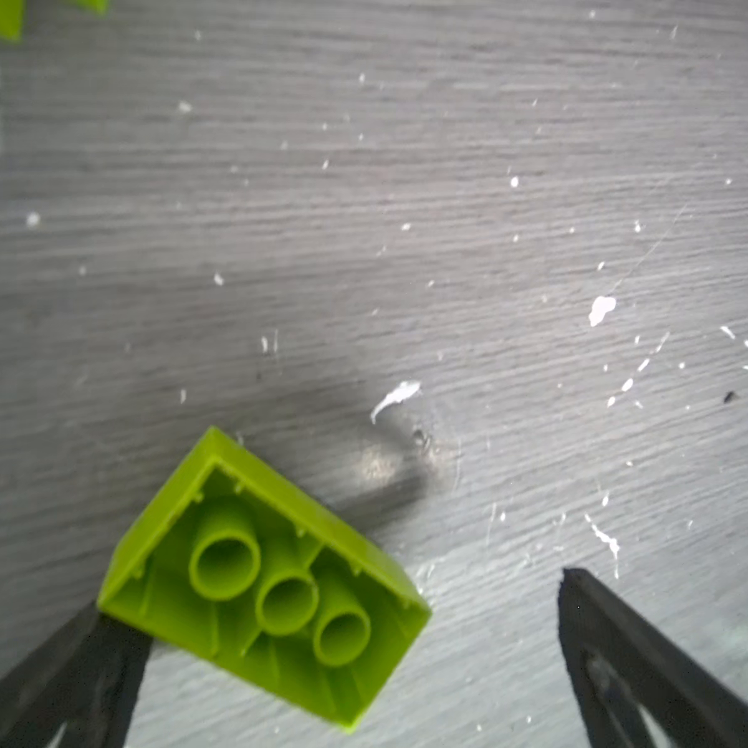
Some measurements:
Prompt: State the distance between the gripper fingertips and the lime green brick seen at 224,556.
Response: about 30 millimeters

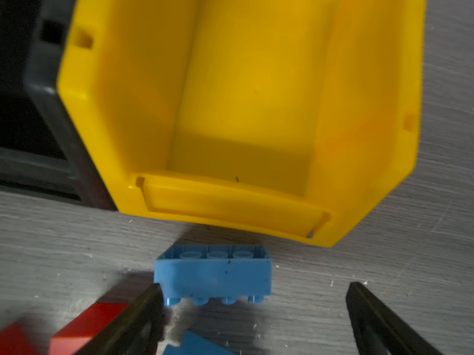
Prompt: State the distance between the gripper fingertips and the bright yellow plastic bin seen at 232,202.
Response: about 42 millimeters

